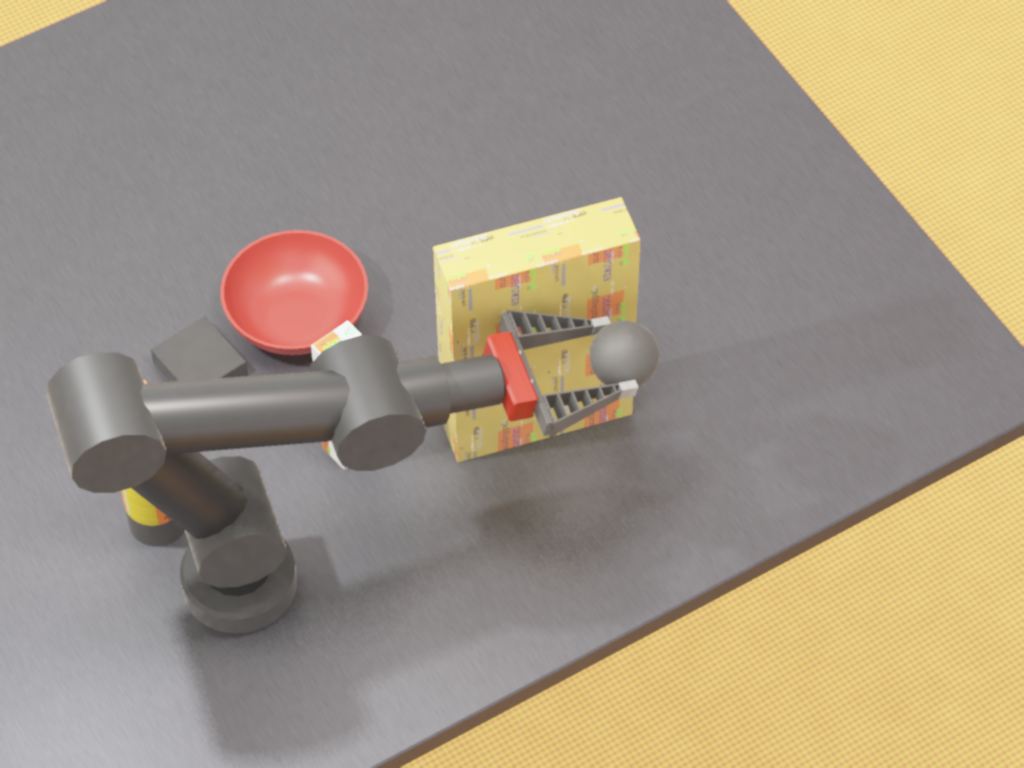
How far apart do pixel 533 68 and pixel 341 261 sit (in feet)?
1.167

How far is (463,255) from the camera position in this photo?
109.57 inches

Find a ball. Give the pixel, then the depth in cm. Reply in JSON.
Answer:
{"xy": [624, 353], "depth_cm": 278.5}

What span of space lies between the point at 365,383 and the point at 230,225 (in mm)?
539

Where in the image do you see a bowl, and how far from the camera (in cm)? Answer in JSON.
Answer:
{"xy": [293, 290], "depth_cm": 312.3}

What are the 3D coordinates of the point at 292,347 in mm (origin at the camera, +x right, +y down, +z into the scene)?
(-224, -37, 3026)

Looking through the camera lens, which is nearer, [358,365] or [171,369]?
[358,365]

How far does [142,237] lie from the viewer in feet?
10.399

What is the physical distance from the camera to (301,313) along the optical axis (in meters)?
3.106

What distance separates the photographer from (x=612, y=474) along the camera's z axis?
2994 mm

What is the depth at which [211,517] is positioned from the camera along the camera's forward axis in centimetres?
275.1

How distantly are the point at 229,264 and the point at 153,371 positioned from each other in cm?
13.6

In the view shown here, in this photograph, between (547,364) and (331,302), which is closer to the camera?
(547,364)

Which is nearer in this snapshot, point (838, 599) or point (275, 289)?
point (275, 289)

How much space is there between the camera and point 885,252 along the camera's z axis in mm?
3151

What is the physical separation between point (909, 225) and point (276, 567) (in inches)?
31.92

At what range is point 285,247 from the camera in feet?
10.235

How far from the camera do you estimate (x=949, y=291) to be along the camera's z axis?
10.240 ft

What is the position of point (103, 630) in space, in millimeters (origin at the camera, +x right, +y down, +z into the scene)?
(-399, 241, 2896)
